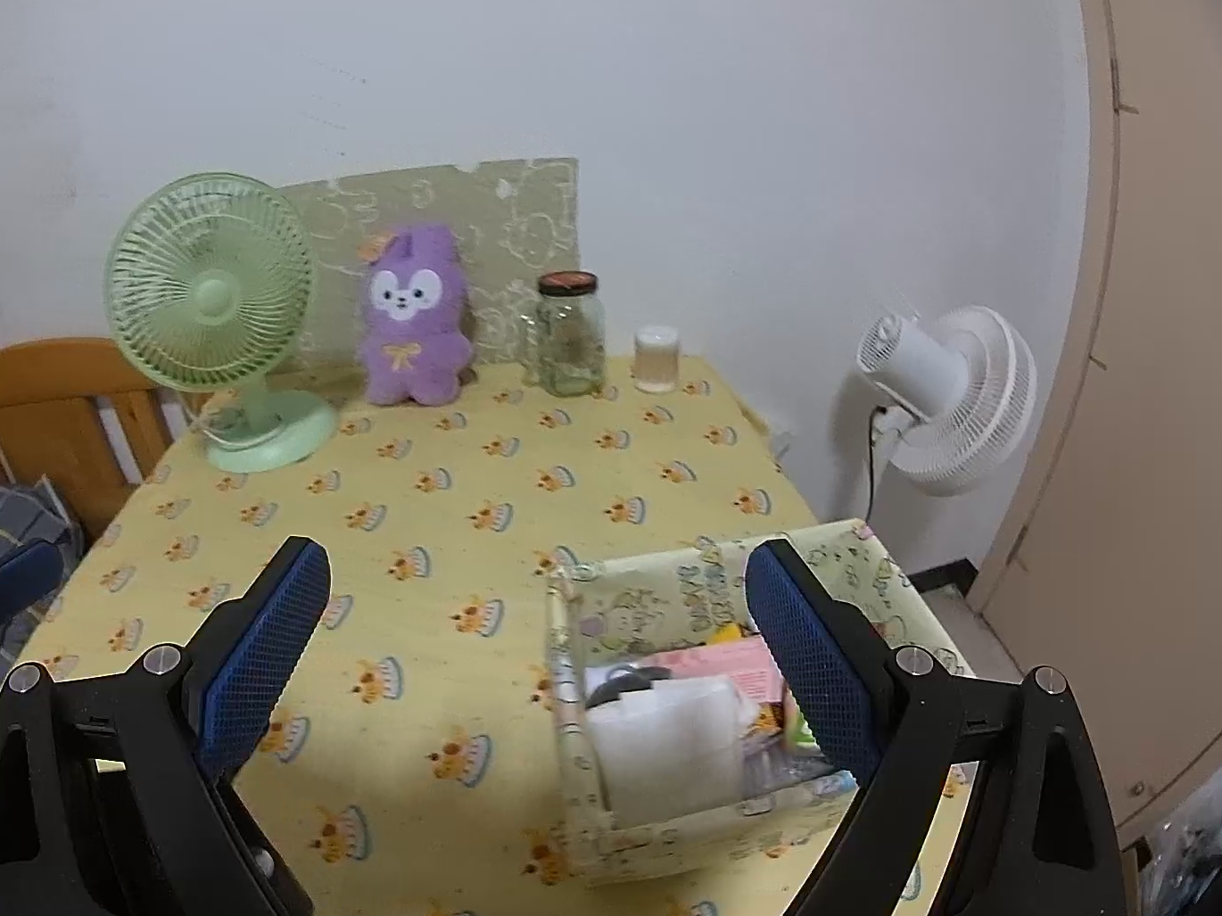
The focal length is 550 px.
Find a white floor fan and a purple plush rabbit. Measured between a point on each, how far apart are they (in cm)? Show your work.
White floor fan: at (959, 375), depth ≈ 59.6 cm
Purple plush rabbit: at (414, 350), depth ≈ 64.1 cm
Gap in the image plane ≈ 72.9 cm
Depth gap = 64.1 - 59.6 = 4.5 cm
Total distance = √(gap in the image plane² + depth gap²) = √(72.9² + 4.5²) = 73.0 cm
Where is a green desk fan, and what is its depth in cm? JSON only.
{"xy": [210, 266], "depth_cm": 42.1}
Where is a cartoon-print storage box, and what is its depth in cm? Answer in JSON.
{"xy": [641, 605], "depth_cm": 28.7}
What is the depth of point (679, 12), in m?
0.568
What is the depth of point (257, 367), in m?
0.503
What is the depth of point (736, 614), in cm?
29.8
